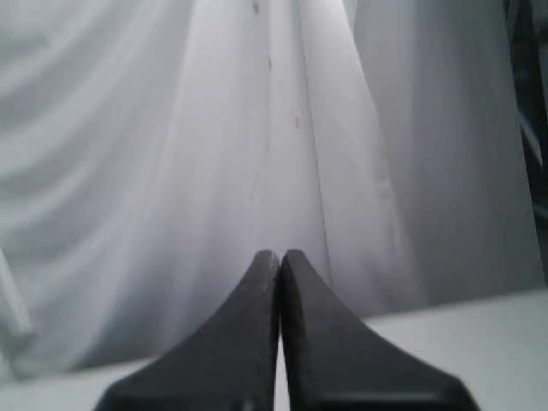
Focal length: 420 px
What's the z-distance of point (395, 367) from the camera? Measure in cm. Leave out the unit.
6.1
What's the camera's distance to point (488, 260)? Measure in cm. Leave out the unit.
90.3
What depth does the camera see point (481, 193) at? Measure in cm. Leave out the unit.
89.8
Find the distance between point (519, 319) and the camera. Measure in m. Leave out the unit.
0.612
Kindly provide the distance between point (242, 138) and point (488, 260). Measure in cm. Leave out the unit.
58.7
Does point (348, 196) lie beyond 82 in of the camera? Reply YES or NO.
NO
